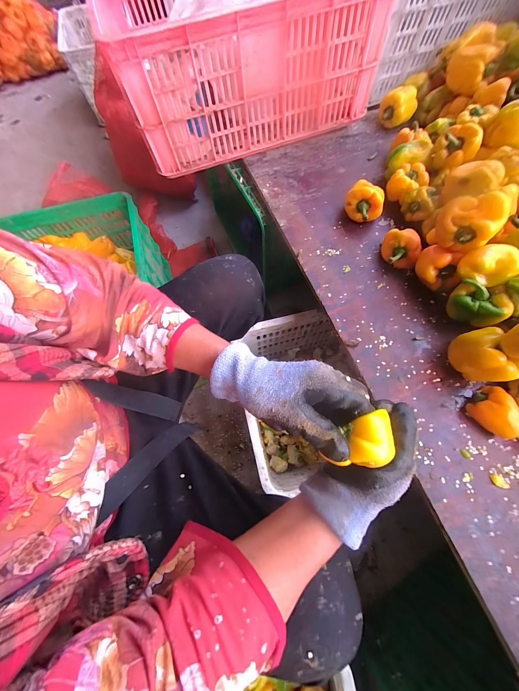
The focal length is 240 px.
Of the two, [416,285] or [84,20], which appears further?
[84,20]

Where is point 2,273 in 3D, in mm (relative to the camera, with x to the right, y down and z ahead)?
(-186, -52, 174)

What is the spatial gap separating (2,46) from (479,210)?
7.942ft

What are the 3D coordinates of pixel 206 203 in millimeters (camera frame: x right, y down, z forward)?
(-245, -657, 1112)

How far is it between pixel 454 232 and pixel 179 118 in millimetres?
601

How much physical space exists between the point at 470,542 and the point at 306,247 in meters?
0.554

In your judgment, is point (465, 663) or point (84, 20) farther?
point (84, 20)

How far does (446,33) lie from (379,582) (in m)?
1.467

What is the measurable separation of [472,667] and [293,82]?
117.1 centimetres

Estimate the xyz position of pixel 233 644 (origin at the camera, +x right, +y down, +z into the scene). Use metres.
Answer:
(-0.020, 0.230, 0.184)

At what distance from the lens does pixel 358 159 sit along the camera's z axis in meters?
0.656

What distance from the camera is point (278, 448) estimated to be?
2.169 feet

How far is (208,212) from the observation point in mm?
1060

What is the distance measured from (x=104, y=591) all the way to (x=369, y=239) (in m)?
0.710

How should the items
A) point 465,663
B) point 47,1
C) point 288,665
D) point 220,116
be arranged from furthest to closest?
point 47,1 → point 220,116 → point 465,663 → point 288,665

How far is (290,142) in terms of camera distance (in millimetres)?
658

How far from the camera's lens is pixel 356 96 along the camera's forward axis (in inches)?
24.25

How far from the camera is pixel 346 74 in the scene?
566mm

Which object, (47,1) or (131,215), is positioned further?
(47,1)

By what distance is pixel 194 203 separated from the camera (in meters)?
1.134

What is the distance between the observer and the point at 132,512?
0.992 feet

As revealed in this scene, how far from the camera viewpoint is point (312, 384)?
0.207 metres

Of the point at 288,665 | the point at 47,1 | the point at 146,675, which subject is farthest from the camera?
the point at 47,1
